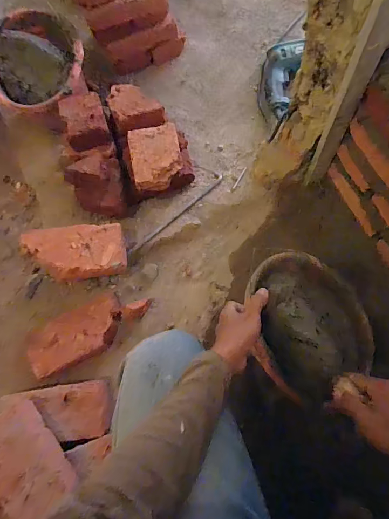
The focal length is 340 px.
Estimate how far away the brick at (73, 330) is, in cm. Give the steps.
Edge pixels: (27, 359), (119, 313)
Physical size ≈ 21.7 cm
Apparent size = √((119 - 27)² + (359 - 313)²) = 103 px
Depth = focal length · physical size / apparent size = 340 · 21.7 / 103 = 71.6 cm
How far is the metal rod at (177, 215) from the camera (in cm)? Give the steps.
Edge pixels: (130, 254), (223, 175)
Physical size ≈ 28.4 cm
Apparent size = √((223 - 130)² + (254 - 175)²) = 122 px
Depth = focal length · physical size / apparent size = 340 · 28.4 / 122 = 79.1 cm
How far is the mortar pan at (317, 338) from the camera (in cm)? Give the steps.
Edge pixels: (279, 252), (366, 373)
Physical size ≈ 24.5 cm
Apparent size = √((366 - 279)² + (373 - 252)²) = 149 px
Depth = focal length · physical size / apparent size = 340 · 24.5 / 149 = 55.9 cm
